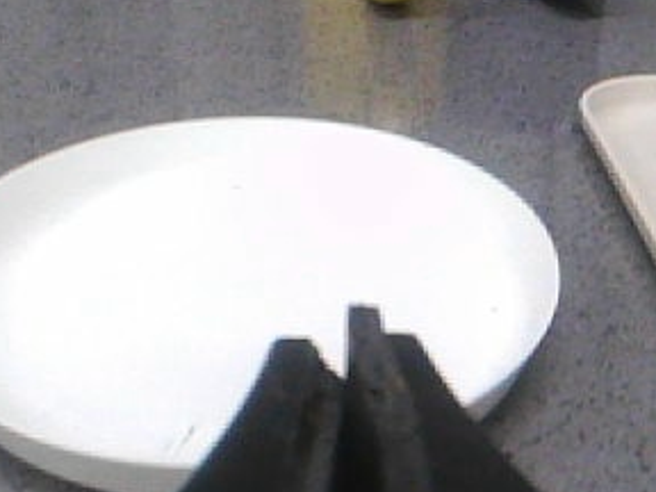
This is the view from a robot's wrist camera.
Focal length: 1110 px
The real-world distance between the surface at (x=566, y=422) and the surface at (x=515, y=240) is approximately 71 millimetres.
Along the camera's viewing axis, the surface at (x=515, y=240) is 347 millimetres out.
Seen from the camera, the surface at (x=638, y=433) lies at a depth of 291 millimetres.
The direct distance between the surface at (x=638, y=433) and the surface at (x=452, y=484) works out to 218 millimetres.
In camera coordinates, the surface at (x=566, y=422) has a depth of 295 millimetres.
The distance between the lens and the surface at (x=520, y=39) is 545 millimetres.
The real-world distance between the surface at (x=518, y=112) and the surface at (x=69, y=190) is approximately 193 millimetres.
